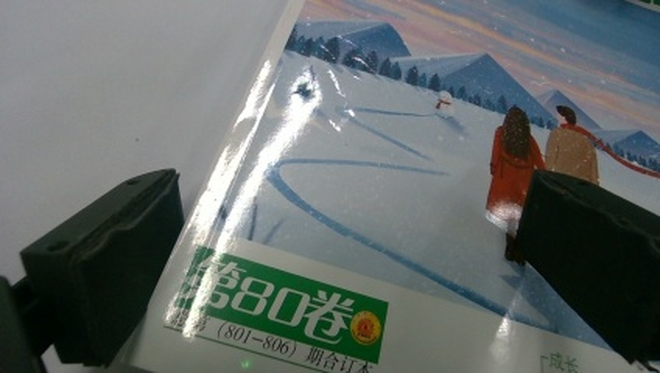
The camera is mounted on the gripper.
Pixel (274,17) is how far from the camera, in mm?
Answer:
130 millimeters
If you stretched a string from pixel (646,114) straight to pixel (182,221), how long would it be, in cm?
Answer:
16.9 centimeters
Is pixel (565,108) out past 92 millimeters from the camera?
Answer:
yes
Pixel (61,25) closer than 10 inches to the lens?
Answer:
yes
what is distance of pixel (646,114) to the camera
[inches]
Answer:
5.1 inches
